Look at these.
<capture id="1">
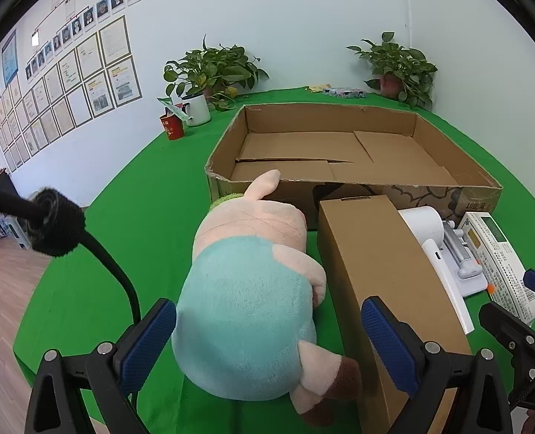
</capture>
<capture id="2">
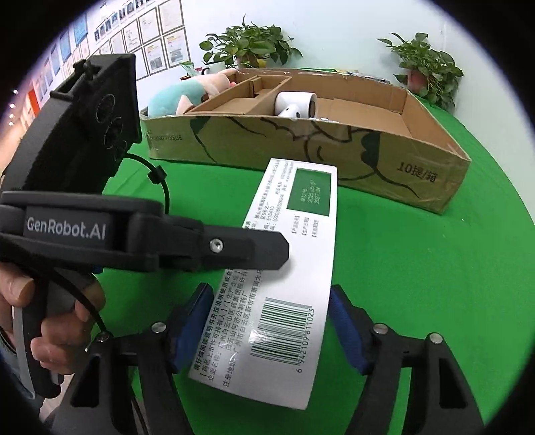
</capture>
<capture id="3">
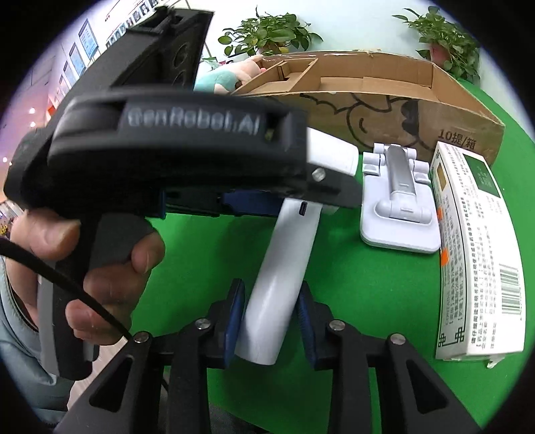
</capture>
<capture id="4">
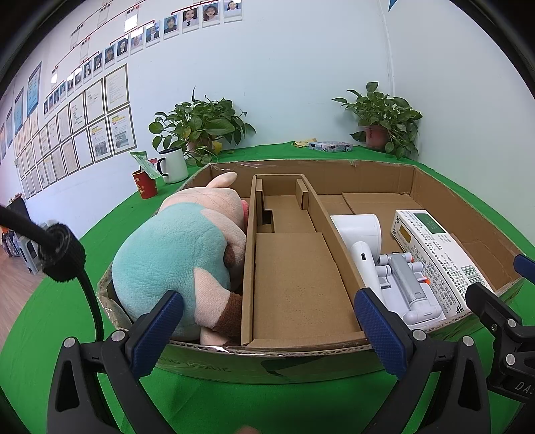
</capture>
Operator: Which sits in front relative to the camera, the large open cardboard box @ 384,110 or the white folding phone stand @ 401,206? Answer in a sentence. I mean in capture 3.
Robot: Of the large open cardboard box @ 384,110 and the white folding phone stand @ 401,206, the camera is closer to the white folding phone stand.
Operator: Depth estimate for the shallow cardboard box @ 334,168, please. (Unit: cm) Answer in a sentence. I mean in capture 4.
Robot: Seen from the camera, the shallow cardboard box @ 334,168 lies at a depth of 37.9 cm.
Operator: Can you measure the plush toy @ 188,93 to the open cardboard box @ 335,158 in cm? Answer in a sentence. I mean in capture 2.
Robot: As the crow flies, the plush toy @ 188,93 to the open cardboard box @ 335,158 is 21.4 cm.
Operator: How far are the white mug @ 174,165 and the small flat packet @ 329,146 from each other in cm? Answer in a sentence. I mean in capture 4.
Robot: The Euclidean distance from the white mug @ 174,165 to the small flat packet @ 329,146 measures 64.1 cm.
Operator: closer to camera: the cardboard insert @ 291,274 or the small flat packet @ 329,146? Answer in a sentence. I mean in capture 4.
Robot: Of the small flat packet @ 329,146 and the cardboard insert @ 291,274, the one nearer the lens is the cardboard insert.
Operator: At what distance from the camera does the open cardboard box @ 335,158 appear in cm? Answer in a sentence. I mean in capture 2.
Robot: From the lens, the open cardboard box @ 335,158 is about 18.4 cm away.
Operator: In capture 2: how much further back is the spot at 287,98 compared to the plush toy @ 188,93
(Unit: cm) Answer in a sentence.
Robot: With the plush toy @ 188,93 set to zero depth, the spot at 287,98 sits at 4.0 cm.
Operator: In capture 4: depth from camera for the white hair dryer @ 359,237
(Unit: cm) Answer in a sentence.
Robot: The camera sees the white hair dryer @ 359,237 at a depth of 19.2 cm.
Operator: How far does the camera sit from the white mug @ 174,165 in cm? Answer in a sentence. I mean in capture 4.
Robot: The picture puts the white mug @ 174,165 at a depth of 58.4 cm.
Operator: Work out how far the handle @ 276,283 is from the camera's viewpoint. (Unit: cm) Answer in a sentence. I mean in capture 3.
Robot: The depth of the handle @ 276,283 is 10.2 cm.
